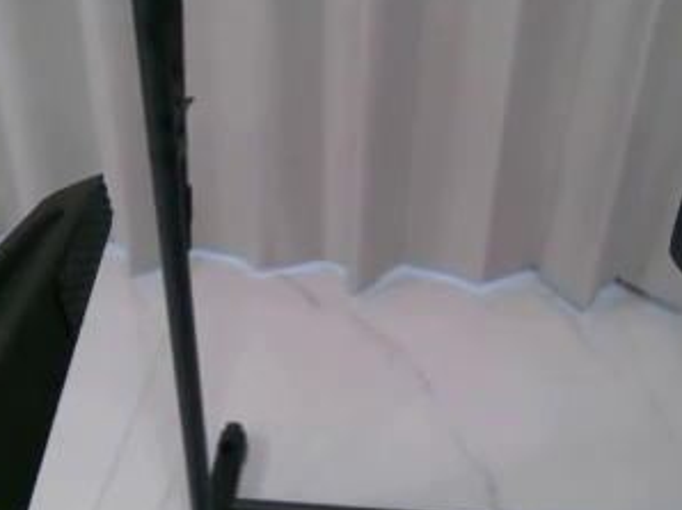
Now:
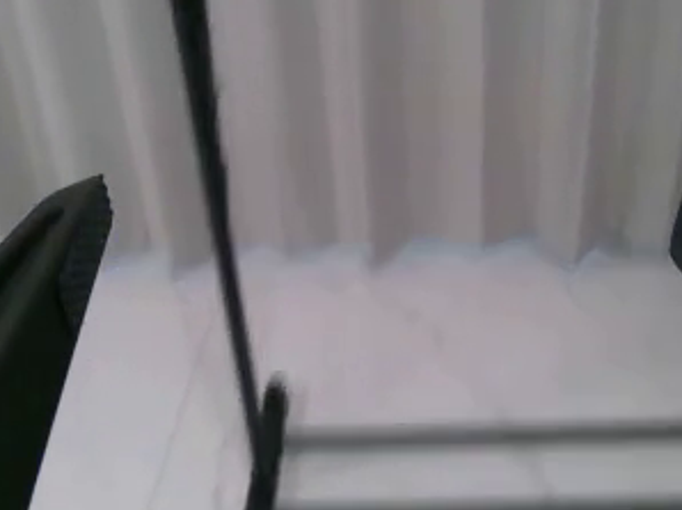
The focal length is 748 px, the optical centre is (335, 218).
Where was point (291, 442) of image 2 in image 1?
[244, 504]
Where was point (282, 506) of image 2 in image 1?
out of view
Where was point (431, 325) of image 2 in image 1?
[417, 368]
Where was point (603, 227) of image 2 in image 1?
[619, 269]
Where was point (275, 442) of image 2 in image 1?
[225, 504]
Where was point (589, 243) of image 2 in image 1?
[604, 282]
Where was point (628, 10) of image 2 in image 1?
out of view
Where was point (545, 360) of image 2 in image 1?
[545, 426]
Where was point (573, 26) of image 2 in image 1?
[619, 42]
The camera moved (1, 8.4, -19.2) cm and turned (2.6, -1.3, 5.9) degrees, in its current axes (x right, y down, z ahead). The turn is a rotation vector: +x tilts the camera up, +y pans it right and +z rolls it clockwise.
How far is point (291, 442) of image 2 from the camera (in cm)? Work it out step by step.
Match in image 1: (244, 504)
Lens distortion: small
Without the rotation = (244, 504) rotated by (-2.6, 1.3, -5.9) degrees = (292, 550)
Parallax in y = 550 - 442 = 108 px
Pixels from centre = 550 - 218 = 332 px
Depth = (focal length · move down - pixels from centre · move ahead) / parallax = (748 · 8.4 - 332 · (-19.2)) / 108 = (6283.2 - (-6374.4)) / 108 = 12657.6 / 108 = 117.2 cm
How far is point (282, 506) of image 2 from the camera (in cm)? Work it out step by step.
Match in image 1: out of view, so can't triangulate
Depth by eye ≈ 104.4 cm
